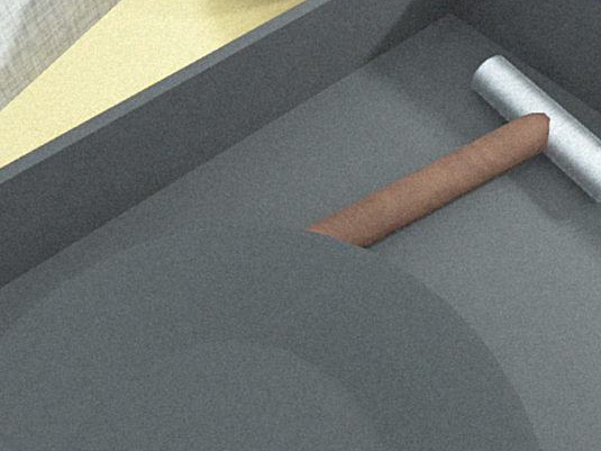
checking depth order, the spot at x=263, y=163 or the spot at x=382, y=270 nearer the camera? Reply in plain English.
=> The spot at x=382, y=270, by the look of it.
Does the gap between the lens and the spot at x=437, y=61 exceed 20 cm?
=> yes
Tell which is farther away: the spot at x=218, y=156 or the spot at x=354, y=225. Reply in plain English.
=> The spot at x=218, y=156, by depth.
